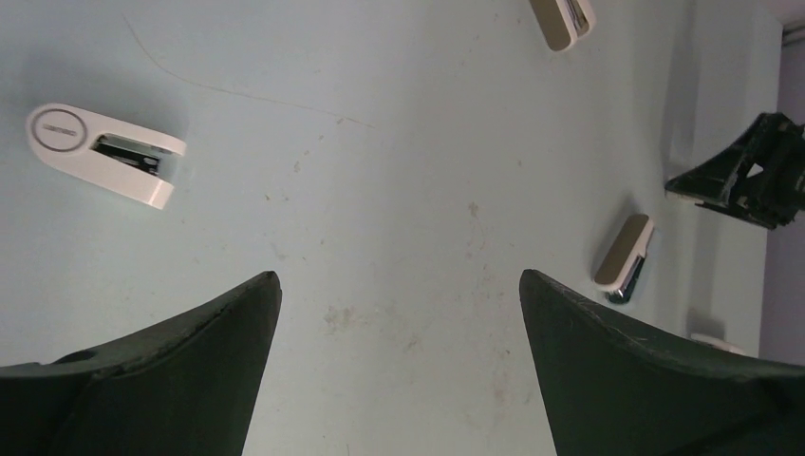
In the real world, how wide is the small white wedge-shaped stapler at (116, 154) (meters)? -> 0.034
